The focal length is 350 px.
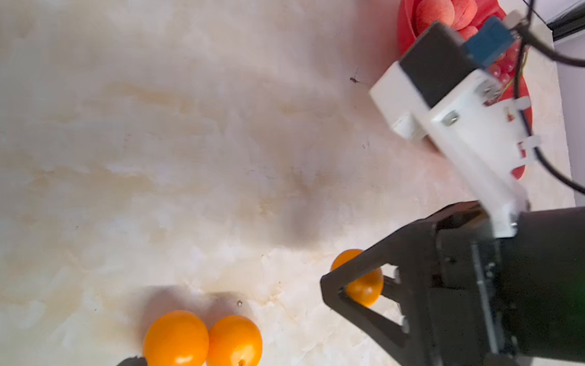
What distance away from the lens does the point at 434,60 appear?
0.503 ft

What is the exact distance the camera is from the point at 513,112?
14.7 cm

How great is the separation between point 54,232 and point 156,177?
55 millimetres

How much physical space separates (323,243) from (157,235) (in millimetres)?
123

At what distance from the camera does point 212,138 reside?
23.4 cm

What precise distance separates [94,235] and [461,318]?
17.8cm

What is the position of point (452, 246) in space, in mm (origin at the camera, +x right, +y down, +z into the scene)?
(58, 21, 124)

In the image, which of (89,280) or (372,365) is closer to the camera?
(89,280)

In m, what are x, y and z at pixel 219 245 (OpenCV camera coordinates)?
(-0.046, 0.037, 0.226)

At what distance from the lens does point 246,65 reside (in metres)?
0.256

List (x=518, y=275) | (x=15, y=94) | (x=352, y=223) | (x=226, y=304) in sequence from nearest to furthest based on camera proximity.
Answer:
(x=518, y=275)
(x=15, y=94)
(x=226, y=304)
(x=352, y=223)

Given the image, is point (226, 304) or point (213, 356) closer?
point (213, 356)

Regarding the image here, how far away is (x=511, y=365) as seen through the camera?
0.268 feet

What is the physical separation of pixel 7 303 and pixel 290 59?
22.4 cm

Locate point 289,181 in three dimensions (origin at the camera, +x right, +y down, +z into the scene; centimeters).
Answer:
(-0.1, -0.2, 26.4)

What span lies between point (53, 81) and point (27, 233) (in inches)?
2.88

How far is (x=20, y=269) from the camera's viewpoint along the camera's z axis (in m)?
0.171

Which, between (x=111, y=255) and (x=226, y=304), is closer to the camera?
(x=111, y=255)

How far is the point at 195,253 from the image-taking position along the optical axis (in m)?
0.217

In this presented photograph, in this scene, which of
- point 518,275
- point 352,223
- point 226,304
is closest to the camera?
point 518,275

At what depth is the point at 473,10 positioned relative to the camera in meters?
0.379

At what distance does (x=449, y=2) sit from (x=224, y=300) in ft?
1.161

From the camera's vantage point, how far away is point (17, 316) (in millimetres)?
168
